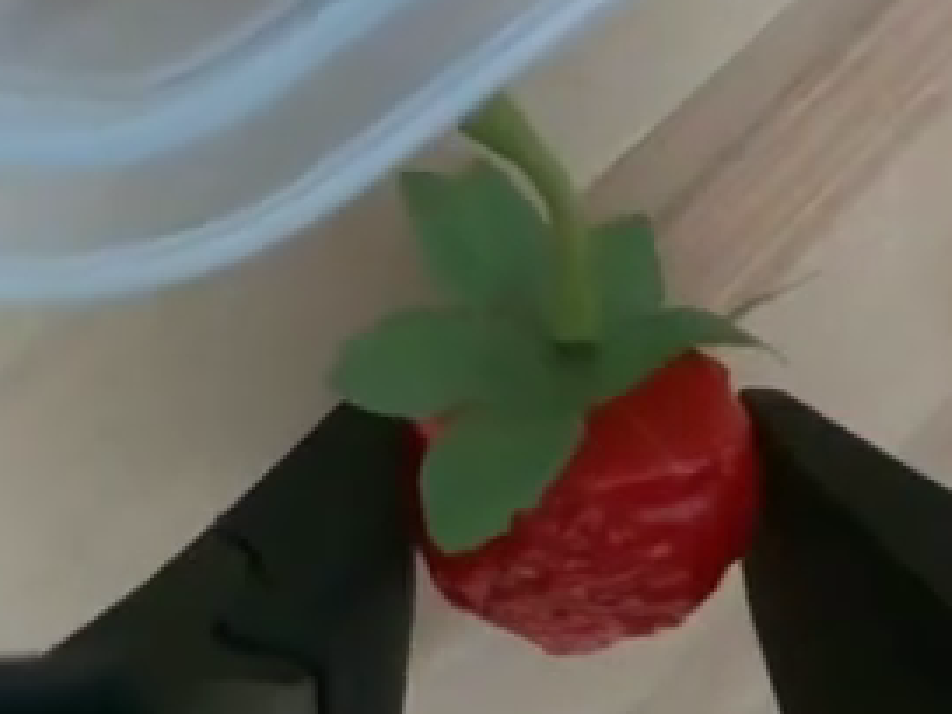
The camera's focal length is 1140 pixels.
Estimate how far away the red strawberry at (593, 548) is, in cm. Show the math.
Actual size ≈ 2.6 cm
Edges: (493, 621), (751, 434)
Size in pixels = √((751 − 493)² + (621 − 434)²) = 319 px
Distance = focal length × actual size / size in pixels = 1140 × 2.6 / 319 = 9.3 cm
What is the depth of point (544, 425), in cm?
9.3
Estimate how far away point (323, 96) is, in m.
0.100
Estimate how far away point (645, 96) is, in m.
0.112
